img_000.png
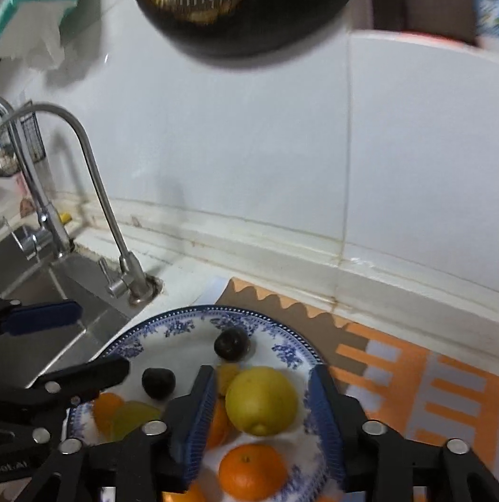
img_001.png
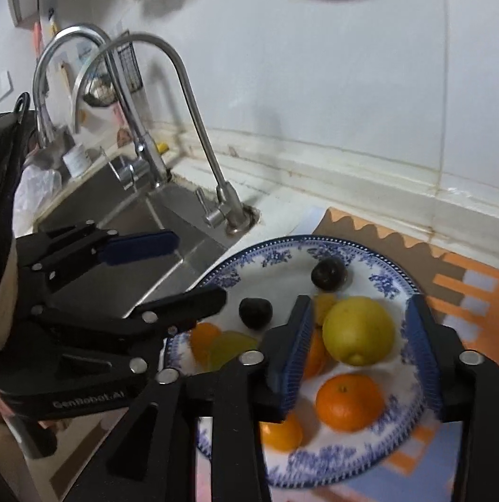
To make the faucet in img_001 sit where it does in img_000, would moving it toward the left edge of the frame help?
Yes
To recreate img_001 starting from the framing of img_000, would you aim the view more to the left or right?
Left
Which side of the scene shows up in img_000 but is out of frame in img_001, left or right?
Right
